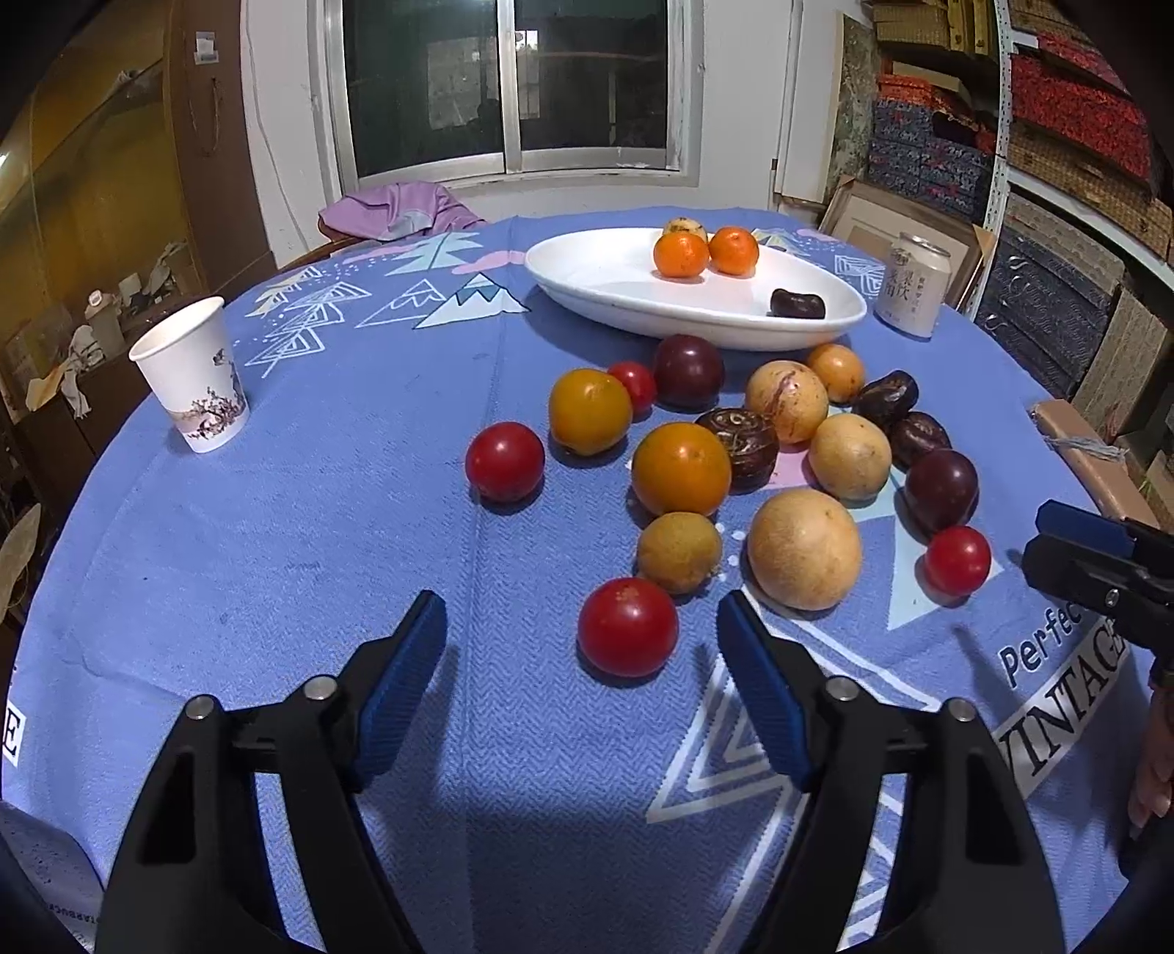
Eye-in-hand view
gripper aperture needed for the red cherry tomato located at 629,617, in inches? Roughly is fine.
1 inch.
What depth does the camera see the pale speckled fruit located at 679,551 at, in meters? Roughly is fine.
0.14 meters.
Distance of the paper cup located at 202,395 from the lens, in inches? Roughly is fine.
8 inches.
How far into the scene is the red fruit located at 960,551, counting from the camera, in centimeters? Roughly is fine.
13 centimeters.
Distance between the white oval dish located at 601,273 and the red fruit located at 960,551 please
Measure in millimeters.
327 millimeters.
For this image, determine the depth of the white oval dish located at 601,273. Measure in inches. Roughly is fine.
14 inches.
